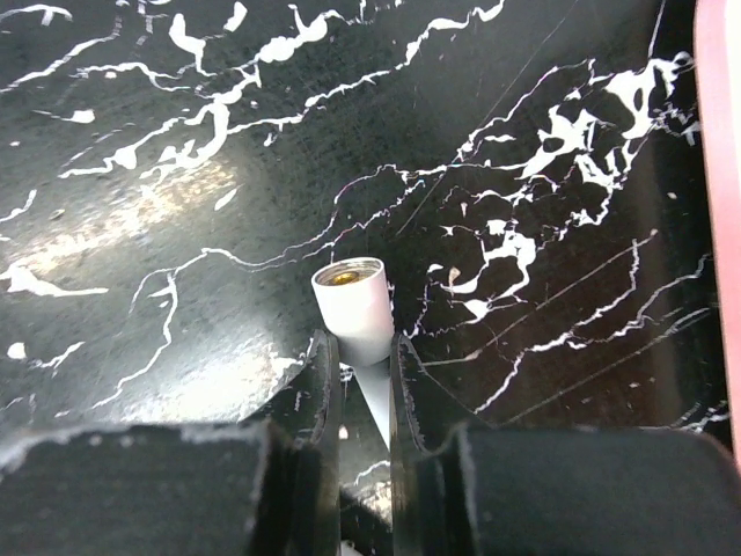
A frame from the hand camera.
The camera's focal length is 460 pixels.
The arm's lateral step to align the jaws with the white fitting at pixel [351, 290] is 0.2in left.
